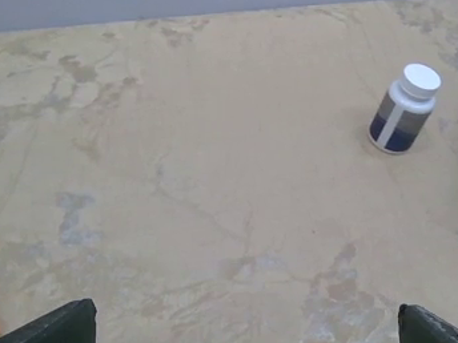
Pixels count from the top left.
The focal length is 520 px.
> Given the gripper's current pointing direction, how far ahead of the fingertips is the cap? Measure in inches. Roughly is fine.
14 in forward.
> is the cap on the gripper's right side
yes
